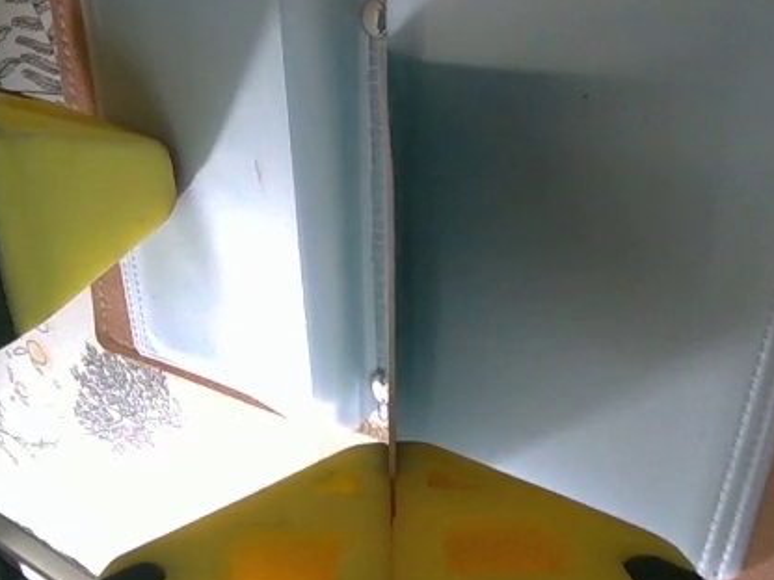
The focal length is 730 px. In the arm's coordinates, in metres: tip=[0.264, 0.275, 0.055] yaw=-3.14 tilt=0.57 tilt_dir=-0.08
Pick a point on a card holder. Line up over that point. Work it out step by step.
Card holder: pixel (624, 147)
Where the gripper would land: (507, 342)
Error right in the picture: about 0.016 m
Error up in the picture: about 0.037 m
Picture right, in the arm's axes = (cos(yaw), sin(yaw)) = (cos(-3.14), sin(-3.14)) = (-1.000, -0.002)
Picture up, in the arm's axes = (-sin(yaw), cos(yaw)) = (0.002, -1.000)
Move = error right * picture right + error up * picture up = 0.016 * (-1.000, -0.002) + 0.037 * (0.002, -1.000) = (-0.016, -0.037) m
Target = tip + move = (0.264, 0.275) + (-0.016, -0.037) = (0.248, 0.238) m
Length of the move = sqrt((-0.016)^2 + (-0.037)^2) = 0.040 m
Lined up before moving (within 0.02 m)? 0.040 >= 0.02, so no
